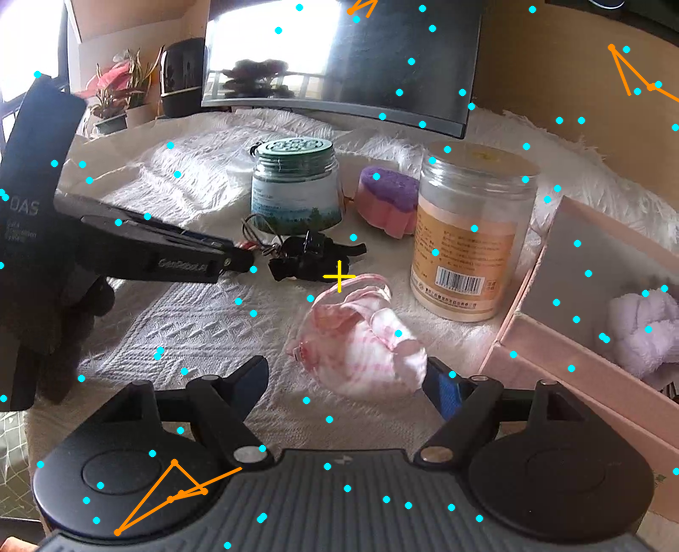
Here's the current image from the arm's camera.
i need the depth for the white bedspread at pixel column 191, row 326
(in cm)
approximately 18.9 cm
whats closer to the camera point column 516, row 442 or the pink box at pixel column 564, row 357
point column 516, row 442
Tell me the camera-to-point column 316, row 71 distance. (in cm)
approximately 38.8 cm
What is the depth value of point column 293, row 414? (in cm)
approximately 14.6 cm
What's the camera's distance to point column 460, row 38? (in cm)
approximately 22.7 cm
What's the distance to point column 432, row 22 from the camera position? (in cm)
approximately 23.8 cm
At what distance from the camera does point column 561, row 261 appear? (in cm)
approximately 23.4 cm
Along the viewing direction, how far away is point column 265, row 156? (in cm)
approximately 22.9 cm
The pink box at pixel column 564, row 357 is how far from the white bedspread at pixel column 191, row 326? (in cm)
approximately 20.8 cm
